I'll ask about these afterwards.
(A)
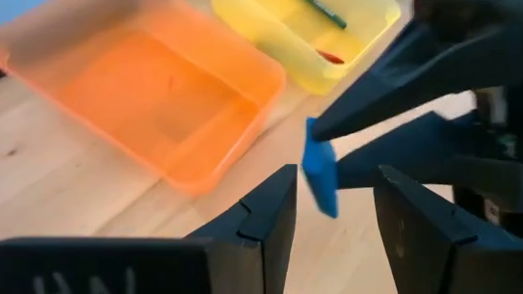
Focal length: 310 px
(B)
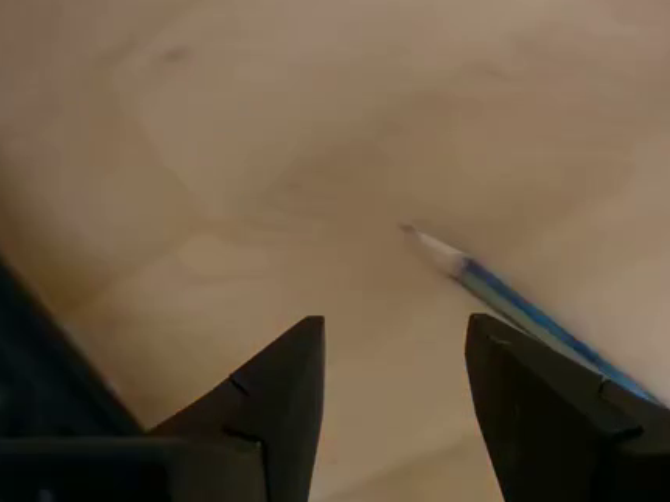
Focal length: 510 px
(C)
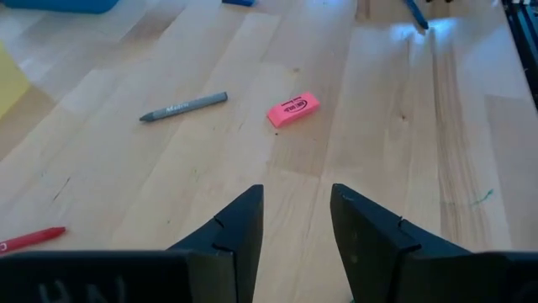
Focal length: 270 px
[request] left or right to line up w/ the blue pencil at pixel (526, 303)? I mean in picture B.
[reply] right
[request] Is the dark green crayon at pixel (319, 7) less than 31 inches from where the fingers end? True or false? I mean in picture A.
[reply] True
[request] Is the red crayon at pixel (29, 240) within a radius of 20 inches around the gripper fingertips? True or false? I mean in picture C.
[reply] True
